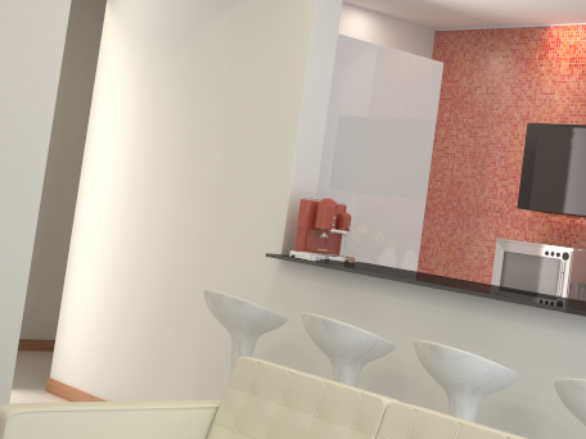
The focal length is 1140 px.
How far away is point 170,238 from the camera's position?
23.4ft

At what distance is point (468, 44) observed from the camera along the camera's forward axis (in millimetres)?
9566

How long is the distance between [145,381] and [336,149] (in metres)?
1.88

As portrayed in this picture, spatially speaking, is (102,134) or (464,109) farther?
(464,109)

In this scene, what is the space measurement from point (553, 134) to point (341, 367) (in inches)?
149

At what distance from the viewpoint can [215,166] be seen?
684 centimetres

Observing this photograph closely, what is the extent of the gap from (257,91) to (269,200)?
666 millimetres

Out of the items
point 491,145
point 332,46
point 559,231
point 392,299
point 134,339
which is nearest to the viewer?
point 392,299

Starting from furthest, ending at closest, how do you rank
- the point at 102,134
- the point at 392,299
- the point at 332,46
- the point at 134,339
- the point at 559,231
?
the point at 559,231
the point at 102,134
the point at 134,339
the point at 332,46
the point at 392,299

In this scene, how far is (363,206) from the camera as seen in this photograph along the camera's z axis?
685cm

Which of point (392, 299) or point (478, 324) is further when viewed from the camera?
point (392, 299)

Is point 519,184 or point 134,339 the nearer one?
point 134,339

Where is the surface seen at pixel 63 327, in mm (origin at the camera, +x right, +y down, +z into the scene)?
(-1562, 735, 8019)

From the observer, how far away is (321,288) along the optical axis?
5983 millimetres

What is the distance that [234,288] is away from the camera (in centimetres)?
657

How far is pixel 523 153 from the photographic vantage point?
8.99 m

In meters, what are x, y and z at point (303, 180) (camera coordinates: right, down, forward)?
(0.06, -0.22, 6.32)

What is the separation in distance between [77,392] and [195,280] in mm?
1450

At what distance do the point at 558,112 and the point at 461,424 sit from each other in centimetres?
585

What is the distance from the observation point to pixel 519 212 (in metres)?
8.97

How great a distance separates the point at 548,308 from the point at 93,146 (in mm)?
4180

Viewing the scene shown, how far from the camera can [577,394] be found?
401cm

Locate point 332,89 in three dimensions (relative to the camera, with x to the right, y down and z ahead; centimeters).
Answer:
(23, -76, 661)
